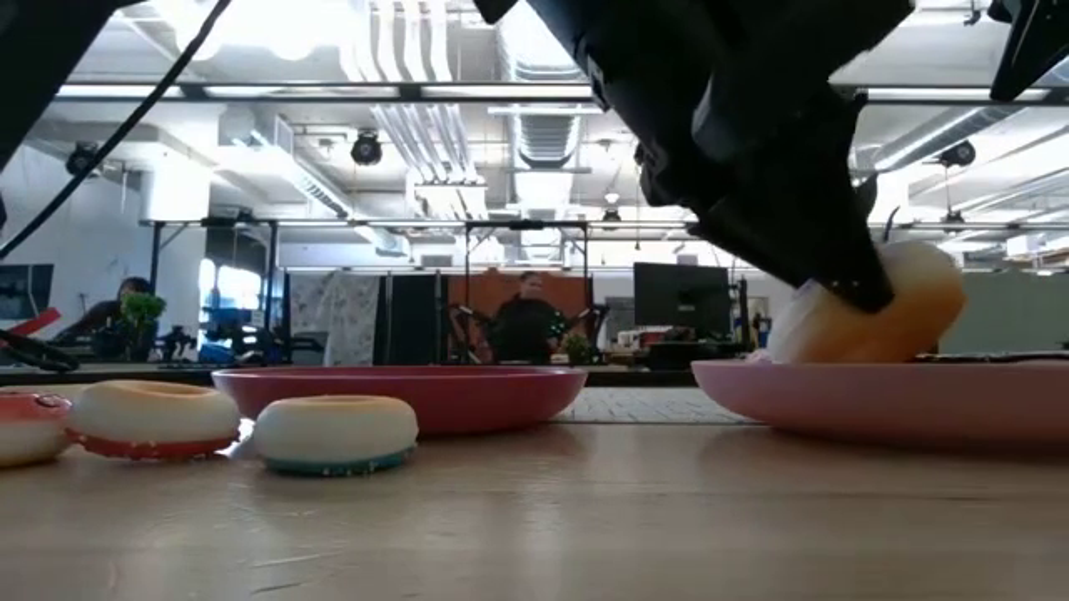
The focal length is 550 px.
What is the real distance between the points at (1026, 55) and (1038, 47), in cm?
0.5
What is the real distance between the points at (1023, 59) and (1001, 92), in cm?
4.5
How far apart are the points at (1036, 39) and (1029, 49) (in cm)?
0.5
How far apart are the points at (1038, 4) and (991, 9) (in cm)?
12.1
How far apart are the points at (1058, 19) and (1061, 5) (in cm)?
0.6
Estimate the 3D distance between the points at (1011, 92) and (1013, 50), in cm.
2.5
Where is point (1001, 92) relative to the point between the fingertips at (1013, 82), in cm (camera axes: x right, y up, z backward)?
0.9, 0.1, -1.8
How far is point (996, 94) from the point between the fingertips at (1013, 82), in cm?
2.1
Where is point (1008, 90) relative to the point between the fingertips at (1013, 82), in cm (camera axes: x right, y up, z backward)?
1.2, 0.2, -1.7
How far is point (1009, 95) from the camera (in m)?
0.313
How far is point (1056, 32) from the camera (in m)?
0.267
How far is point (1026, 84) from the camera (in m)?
0.309
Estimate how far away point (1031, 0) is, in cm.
31.4
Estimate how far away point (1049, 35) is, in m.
0.268
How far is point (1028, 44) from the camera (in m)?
0.273
